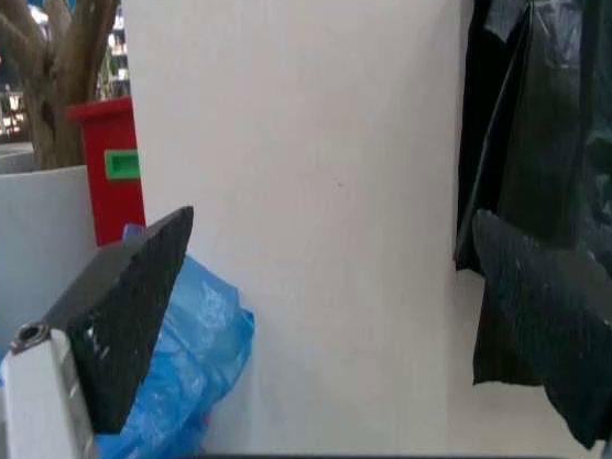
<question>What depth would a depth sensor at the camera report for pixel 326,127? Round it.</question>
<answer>Around 47 centimeters.</answer>
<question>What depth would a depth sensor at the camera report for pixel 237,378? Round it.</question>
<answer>That's 50 centimeters.</answer>
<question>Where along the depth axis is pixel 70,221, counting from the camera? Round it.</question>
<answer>Pixel 70,221 sits about 72 centimeters away.</answer>
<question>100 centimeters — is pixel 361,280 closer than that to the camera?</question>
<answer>Yes</answer>
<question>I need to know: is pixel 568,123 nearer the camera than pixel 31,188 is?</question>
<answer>Yes</answer>
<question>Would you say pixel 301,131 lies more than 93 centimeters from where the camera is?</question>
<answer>No</answer>
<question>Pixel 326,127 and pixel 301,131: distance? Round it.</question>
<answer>Close to 3 centimeters.</answer>
